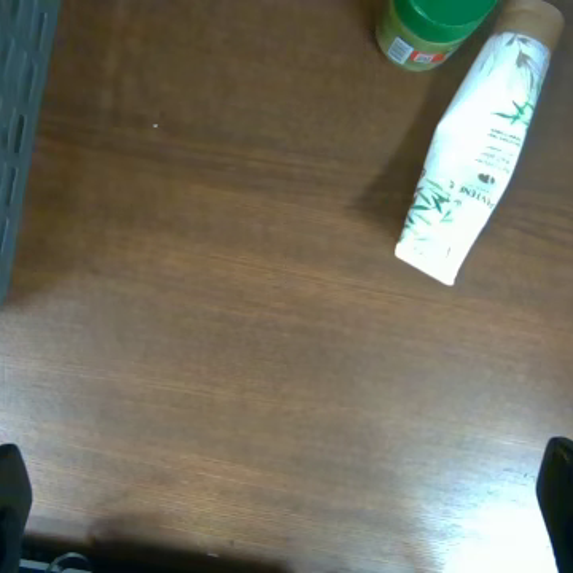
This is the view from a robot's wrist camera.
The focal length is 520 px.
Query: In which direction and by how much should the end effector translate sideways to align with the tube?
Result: 14.7 cm right
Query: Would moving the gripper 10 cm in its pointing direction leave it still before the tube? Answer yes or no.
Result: yes
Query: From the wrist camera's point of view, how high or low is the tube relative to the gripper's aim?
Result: 1.5 cm up
